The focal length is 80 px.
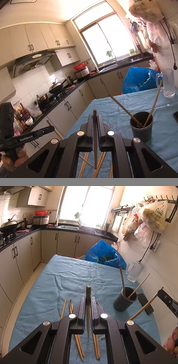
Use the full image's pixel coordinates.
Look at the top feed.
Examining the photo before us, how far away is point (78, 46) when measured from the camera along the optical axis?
2.11m

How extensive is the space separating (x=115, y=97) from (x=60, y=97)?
94.2 centimetres

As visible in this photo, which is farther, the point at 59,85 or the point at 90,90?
the point at 90,90

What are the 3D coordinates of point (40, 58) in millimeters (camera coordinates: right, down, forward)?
(-814, -528, 1192)

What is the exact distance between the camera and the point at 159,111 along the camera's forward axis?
0.932 feet

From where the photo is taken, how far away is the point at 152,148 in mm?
168

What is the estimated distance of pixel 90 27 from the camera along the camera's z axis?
1.83 meters

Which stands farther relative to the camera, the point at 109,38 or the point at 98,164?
the point at 109,38

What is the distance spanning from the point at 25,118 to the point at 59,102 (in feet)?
1.89

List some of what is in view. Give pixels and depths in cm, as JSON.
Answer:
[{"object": "brown chopstick", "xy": [95, 123], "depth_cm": 10.9}]

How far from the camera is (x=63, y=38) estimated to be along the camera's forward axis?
1797 millimetres

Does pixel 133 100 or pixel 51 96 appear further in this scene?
pixel 51 96

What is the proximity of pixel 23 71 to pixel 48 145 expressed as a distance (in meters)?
1.74

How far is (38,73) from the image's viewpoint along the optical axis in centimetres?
150.1

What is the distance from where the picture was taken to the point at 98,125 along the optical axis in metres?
0.09

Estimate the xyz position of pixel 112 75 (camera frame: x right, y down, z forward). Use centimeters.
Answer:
(44.4, -25.3, 153.0)

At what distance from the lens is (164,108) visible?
0.28 m

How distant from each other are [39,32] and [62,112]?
5.512 feet
